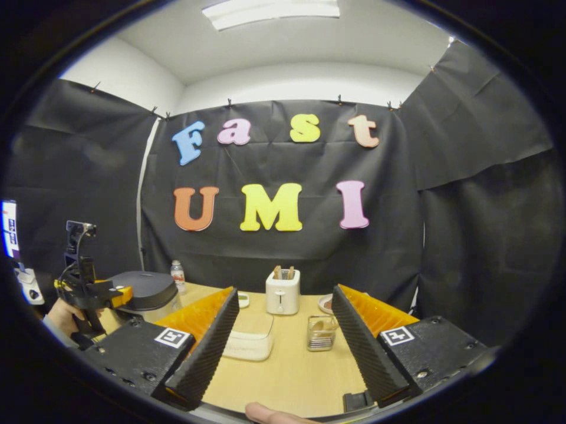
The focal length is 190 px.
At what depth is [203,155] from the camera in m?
1.152

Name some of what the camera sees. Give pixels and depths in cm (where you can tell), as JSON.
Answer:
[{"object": "wooden table", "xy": [290, 377]}, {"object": "clear rice box", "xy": [250, 337]}, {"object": "chopstick holder", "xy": [322, 333], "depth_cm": 39.0}, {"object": "rice cooker", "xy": [144, 292]}]

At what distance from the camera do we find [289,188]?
1128 mm

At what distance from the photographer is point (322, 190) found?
1095mm

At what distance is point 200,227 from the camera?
3.491ft

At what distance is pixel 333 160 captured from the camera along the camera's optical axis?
1131 millimetres

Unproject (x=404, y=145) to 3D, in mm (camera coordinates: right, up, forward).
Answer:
(859, 541, 1054)

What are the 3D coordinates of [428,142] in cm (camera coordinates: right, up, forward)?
(89.1, 49.3, 82.4)

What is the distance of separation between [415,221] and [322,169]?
0.690 metres

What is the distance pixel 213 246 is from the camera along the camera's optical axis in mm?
1052

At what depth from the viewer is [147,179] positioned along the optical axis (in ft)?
3.378

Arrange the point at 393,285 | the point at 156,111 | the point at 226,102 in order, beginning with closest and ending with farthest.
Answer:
1. the point at 393,285
2. the point at 156,111
3. the point at 226,102

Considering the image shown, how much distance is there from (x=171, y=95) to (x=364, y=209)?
6.829 ft

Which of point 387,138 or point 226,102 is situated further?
point 226,102

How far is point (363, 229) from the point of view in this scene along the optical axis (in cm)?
99.4

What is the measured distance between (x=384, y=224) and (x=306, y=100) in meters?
1.179

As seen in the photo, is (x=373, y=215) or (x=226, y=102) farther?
(x=226, y=102)

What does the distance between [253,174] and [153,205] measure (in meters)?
0.702
